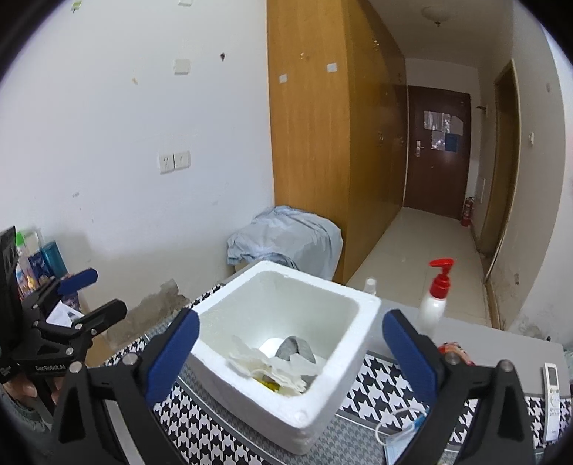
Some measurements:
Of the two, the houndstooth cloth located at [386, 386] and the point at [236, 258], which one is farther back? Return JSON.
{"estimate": "point at [236, 258]"}
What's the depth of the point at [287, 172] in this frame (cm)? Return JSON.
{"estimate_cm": 155.2}
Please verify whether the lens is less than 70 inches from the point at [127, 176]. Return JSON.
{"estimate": true}
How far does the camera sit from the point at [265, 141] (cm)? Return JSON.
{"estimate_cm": 147.9}
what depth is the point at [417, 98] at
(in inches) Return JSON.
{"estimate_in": 102.7}
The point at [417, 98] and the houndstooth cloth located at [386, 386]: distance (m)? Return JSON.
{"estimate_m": 3.783}
